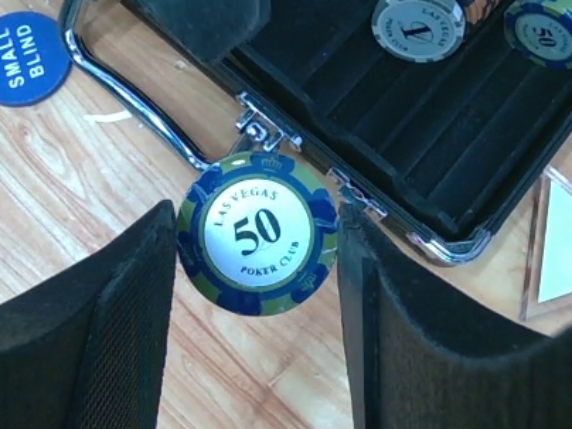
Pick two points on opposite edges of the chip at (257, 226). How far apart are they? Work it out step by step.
Actual size ~ 3.9 cm
Endpoints: (257, 152), (257, 315)
Size in the image = 315 - 152 = 163 px
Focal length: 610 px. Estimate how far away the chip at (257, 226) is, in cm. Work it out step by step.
Distance = focal length * actual size / size in the image = 610 * 3.9 / 163 = 14.6 cm
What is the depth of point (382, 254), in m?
0.11
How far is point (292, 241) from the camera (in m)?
0.14
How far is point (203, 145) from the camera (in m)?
0.28
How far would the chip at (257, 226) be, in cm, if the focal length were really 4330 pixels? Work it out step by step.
Distance = focal length * actual size / size in the image = 4330 * 3.9 / 163 = 103.6 cm
